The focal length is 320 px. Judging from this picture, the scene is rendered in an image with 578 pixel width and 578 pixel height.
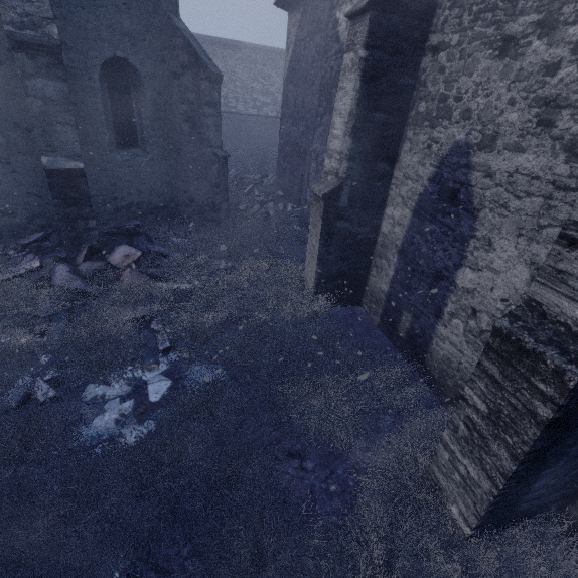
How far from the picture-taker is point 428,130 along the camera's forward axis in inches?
184

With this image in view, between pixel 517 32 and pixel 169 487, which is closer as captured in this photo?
pixel 169 487

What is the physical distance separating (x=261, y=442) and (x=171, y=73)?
8.57 metres

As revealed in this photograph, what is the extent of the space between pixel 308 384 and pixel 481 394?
2.22 meters

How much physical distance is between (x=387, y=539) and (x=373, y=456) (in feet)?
3.29

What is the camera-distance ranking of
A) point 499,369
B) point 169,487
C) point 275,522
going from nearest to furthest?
point 499,369 → point 275,522 → point 169,487

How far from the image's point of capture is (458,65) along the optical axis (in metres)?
4.12

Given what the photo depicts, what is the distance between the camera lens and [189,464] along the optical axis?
3.22 meters

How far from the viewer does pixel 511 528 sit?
2.93m

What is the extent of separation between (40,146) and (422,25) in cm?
638

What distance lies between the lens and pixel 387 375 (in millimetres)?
4518

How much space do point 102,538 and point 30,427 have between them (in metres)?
1.52

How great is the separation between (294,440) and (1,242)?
7676mm

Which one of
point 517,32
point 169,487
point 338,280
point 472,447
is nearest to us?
point 472,447

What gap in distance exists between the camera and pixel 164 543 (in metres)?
2.75

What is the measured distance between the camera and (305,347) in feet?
16.2

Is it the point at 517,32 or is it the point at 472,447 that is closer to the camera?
the point at 472,447

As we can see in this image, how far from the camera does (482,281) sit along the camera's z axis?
3894 mm

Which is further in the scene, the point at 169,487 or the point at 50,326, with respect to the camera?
the point at 50,326

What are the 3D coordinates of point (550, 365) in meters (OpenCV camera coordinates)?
(1.62, 0.47, 1.98)

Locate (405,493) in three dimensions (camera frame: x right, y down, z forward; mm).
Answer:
(1127, 1988, 3093)

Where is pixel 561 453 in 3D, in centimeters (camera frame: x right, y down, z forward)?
(201, 121, 234)

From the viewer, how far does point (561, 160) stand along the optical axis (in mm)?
3014
